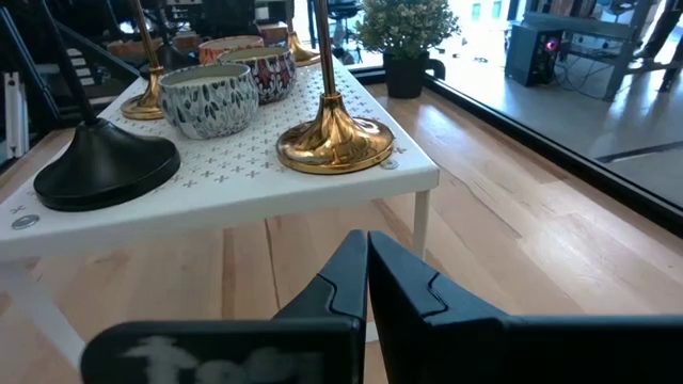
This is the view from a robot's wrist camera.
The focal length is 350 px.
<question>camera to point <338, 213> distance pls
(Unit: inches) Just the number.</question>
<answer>14.7</answer>
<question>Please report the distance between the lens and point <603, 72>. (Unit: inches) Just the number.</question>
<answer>117.8</answer>
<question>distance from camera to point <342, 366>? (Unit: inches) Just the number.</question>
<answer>1.4</answer>
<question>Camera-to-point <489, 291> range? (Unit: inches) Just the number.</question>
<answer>11.0</answer>
